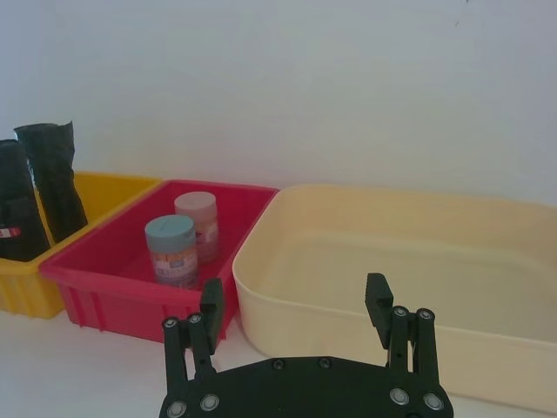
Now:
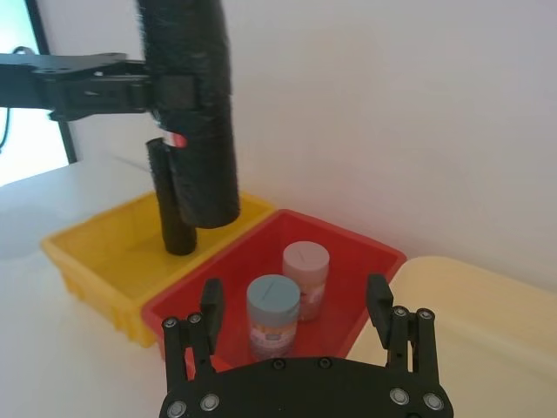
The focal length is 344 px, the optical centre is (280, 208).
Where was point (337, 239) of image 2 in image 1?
[222, 192]
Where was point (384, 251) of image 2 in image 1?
[262, 190]
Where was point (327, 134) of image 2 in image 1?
[196, 107]
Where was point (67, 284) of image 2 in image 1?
out of view
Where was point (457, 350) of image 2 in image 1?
[334, 252]
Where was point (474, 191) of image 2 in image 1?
[320, 128]
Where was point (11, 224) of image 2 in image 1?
out of view
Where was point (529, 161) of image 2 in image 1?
[348, 95]
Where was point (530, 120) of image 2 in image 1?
[341, 64]
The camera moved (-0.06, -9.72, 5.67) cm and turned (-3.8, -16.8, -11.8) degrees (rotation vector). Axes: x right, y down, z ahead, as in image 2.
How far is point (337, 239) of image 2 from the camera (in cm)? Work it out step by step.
Match in image 1: (222, 192)
Lens distortion: small
Corrected for the turn = (222, 192) rotated by (3.8, 16.8, 11.8) degrees = (330, 168)
Disparity in y = 168 - 239 = -71 px
Pixels from centre = 168 - 208 = -40 px
Depth = (focal length * move down - pixels from centre * move ahead) / disparity = (344 * (-9.72) - (-40) * 5.67) / (-71) = (-3343.68 - (-226.8)) / (-71) = -3116.88 / (-71) = 43.9 cm
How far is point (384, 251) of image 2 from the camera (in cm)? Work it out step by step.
Match in image 1: (262, 190)
Lens distortion: small
Corrected for the turn = (262, 190) rotated by (3.8, 16.8, 11.8) degrees = (371, 173)
Disparity in y = 173 - 251 = -78 px
Pixels from centre = 173 - 208 = -35 px
Depth = (focal length * move down - pixels from centre * move ahead) / disparity = (344 * (-9.72) - (-35) * 5.67) / (-78) = (-3343.68 - (-198.45)) / (-78) = -3145.23 / (-78) = 40.3 cm
